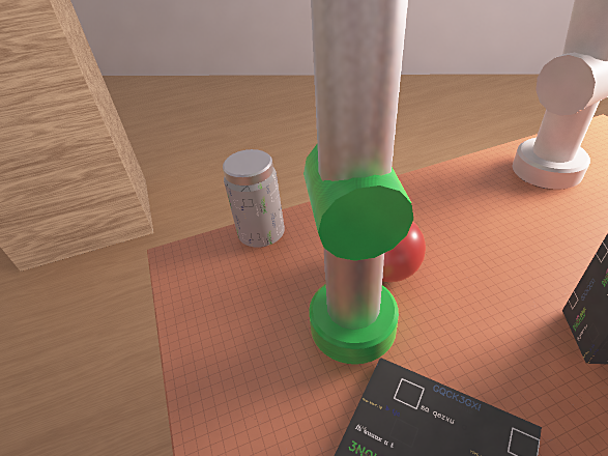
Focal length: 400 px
Q1. What's the camera's distance to the jar seen at (254, 197) (metres)?
A1. 0.467 m from the camera.

Q2. distance camera the point at (430, 440)
[metres]
A2. 0.325 m, roughly.

Q3. I need the depth offset of the point at (30, 87) relative to the point at (396, 277), please. [metres]
A3. It's 0.723 m farther away.

Q4. distance from camera to the point at (373, 425) (metres)?
A4. About 0.338 m from the camera.

Q5. What's the z-distance of the point at (526, 80) from the camera (metres)?
A5. Roughly 2.379 m.

Q6. Need depth of the point at (50, 297) from the camera. [metres]
A6. Close to 1.385 m.

Q7. How far is the point at (489, 107) from me, looking through this camera (metres)?
A7. About 2.164 m.

Q8. Please estimate how far the jar seen at (254, 197) lies from the point at (396, 277). [metres]
A8. ~0.183 m

